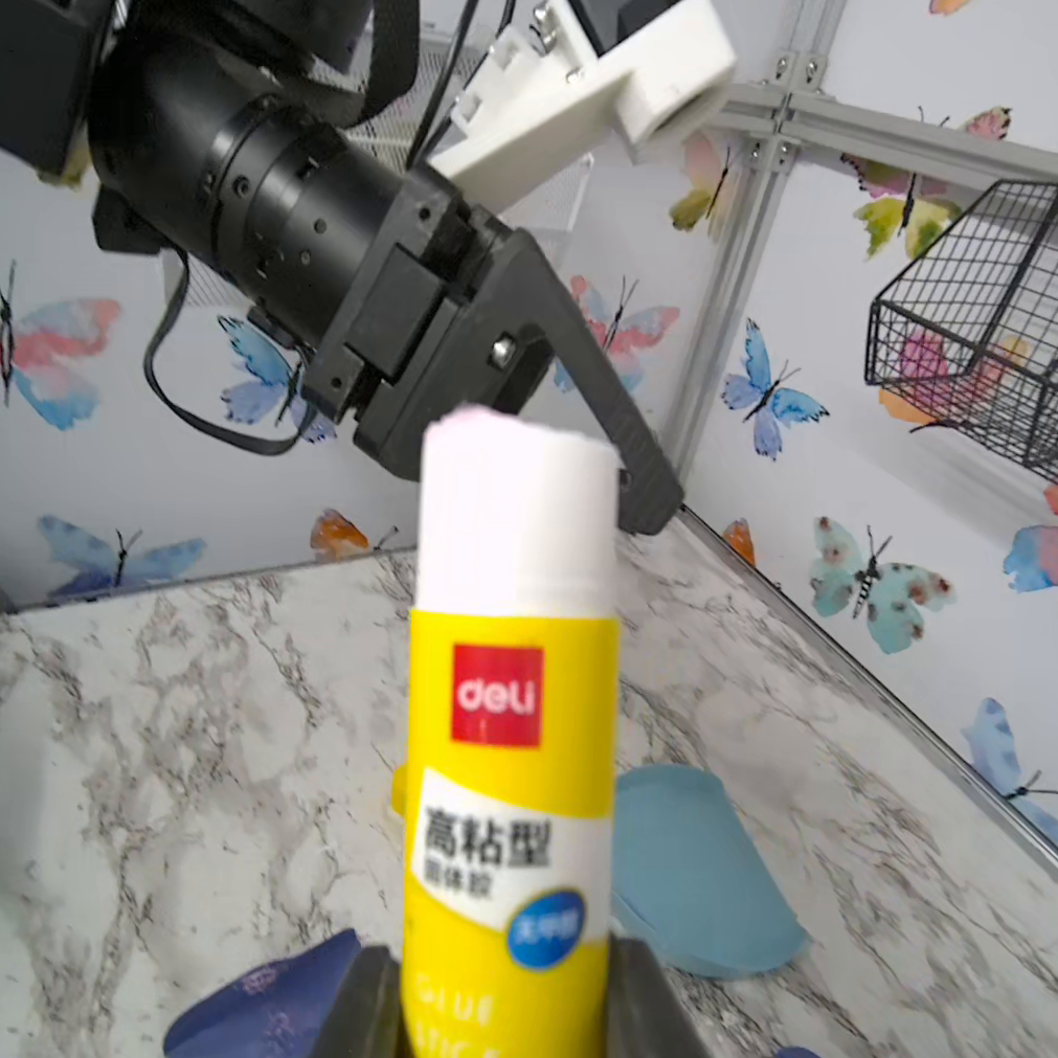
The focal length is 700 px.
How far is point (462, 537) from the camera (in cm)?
6.8
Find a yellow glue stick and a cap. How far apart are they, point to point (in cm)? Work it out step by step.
Yellow glue stick: at (510, 769), depth ≈ 6.5 cm
Cap: at (516, 552), depth ≈ 6.7 cm
Offset across the image ≈ 1.9 cm
Depth offset = 6.7 − 6.5 = 0.2 cm
Straight-line distance = √(offset across the image² + depth offset²) = √(1.9² + 0.2²) = 1.9 cm
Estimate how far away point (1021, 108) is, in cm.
52.4
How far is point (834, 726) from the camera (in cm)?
61.6
